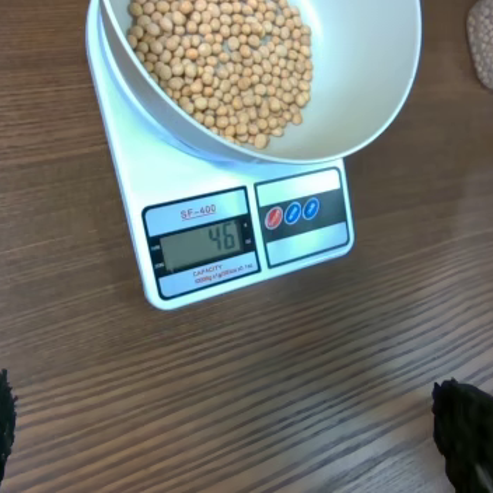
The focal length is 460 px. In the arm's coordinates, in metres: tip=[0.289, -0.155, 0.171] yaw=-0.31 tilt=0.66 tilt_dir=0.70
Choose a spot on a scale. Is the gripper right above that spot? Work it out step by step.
Scale: at (235, 221)
Where the gripper would land: (113, 324)
Gap right in the image ≈ 0.068 m
Gap up in the image ≈ 0.062 m
Image right, in the arm's axes = (cos(yaw), sin(yaw)) = (cos(-0.31), sin(-0.31)) = (0.952, -0.305)
Image up, in the arm's axes = (-sin(yaw), cos(yaw)) = (0.305, 0.952)
Move = gap right × image right + gap up × image up = 0.068 × (0.952, -0.305) + 0.062 × (0.305, 0.952) = (0.084, 0.038) m
New position = tip + move = (0.289, -0.155) + (0.084, 0.038) = (0.373, -0.117) m
Length of the move = √(0.084² + 0.038²) = 0.092 m
Lined up (within 0.02 m)? 0.092 ≥ 0.02, so no
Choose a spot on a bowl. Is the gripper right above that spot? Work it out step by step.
Bowl: at (363, 21)
Where the gripper would land: (113, 324)
Gap right in the image ≈ 0.126 m
Gap up in the image ≈ 0.175 m
Image right, in the arm's axes = (cos(yaw), sin(yaw)) = (cos(-0.31), sin(-0.31)) = (0.952, -0.305)
Image up, in the arm's axes = (-sin(yaw), cos(yaw)) = (0.305, 0.952)
Move = gap right × image right + gap up × image up = 0.126 × (0.952, -0.305) + 0.175 × (0.305, 0.952) = (0.173, 0.128) m
New position = tip + move = (0.289, -0.155) + (0.173, 0.128) = (0.462, -0.027) m
Length of the move = √(0.173² + 0.128²) = 0.215 m
Lined up (within 0.02 m)? 0.215 ≥ 0.02, so no
